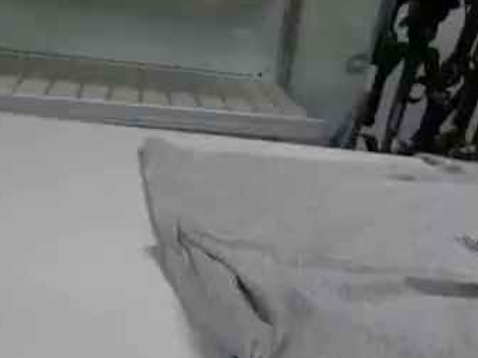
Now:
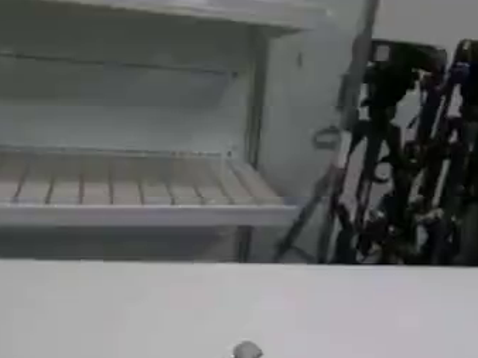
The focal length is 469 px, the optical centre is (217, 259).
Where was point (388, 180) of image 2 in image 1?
[421, 100]
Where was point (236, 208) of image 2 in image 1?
[262, 116]
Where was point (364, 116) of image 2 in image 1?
[402, 38]
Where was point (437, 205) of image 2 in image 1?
[471, 140]
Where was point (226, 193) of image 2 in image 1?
[253, 103]
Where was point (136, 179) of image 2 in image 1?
[165, 88]
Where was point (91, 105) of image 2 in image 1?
[124, 15]
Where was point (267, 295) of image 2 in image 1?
[282, 162]
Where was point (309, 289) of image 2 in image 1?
[323, 162]
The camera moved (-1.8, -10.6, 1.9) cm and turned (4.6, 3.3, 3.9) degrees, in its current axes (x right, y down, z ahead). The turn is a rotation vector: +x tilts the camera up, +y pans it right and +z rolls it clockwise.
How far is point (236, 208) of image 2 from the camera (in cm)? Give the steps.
In image 1: (262, 116)
Lens distortion: small
Without the rotation = (262, 116) rotated by (-4.6, -3.3, -3.9) degrees = (226, 155)
Parallax in y = 155 - 208 = -53 px
Pixels from centre = 155 - 259 = -104 px
Depth = (focal length * move down - pixels from centre * move ahead) / parallax = (469 * (-10.6) - (-104) * 1.9) / (-53) = (-4971.4 - (-197.6)) / (-53) = -4773.8 / (-53) = 90.1 cm
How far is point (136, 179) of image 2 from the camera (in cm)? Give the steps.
In image 1: (165, 88)
Lens distortion: small
Without the rotation = (165, 88) rotated by (-4.6, -3.3, -3.9) degrees = (129, 133)
Parallax in y = 133 - 179 = -46 px
Pixels from centre = 133 - 259 = -126 px
Depth = (focal length * move down - pixels from centre * move ahead) / parallax = (469 * (-10.6) - (-126) * 1.9) / (-46) = (-4971.4 - (-239.4)) / (-46) = -4732 / (-46) = 102.9 cm
